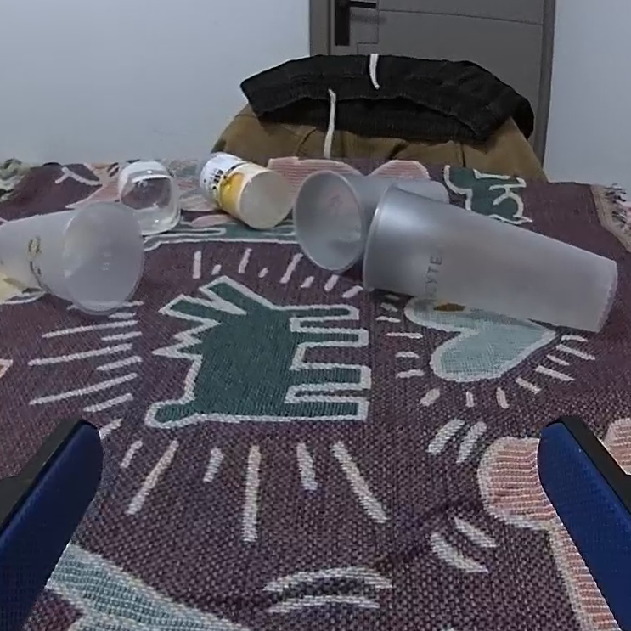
Does a 5 inches opening suffice to grasp the frosted translucent cup at (425, 248) across its width?
Yes
how far between the frosted translucent cup at (425, 248) and the patterned purple blanket at (321, 516)
Reply in plain English.
Around 8.4 inches.
Say the depth of the frosted translucent cup at (425, 248). Reply in plain English.
I'd estimate 14.8 inches.
